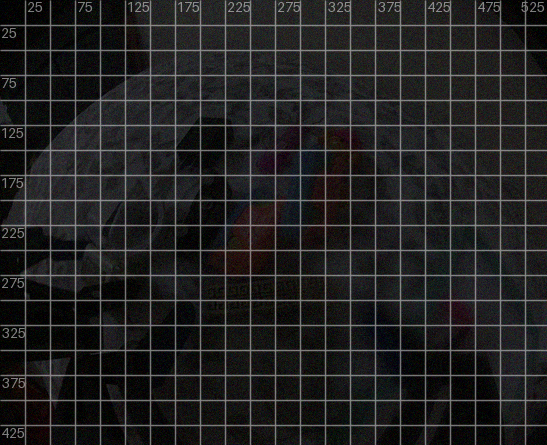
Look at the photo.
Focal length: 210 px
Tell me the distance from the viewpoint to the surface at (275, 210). 0.147 m
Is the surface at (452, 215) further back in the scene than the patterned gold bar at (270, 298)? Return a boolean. true
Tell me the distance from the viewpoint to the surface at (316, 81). 0.286 m
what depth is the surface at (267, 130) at 0.215 m
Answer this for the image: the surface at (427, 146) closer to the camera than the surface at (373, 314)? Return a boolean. false
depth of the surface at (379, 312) 0.091 m
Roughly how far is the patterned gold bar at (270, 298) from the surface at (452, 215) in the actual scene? 0.215 m
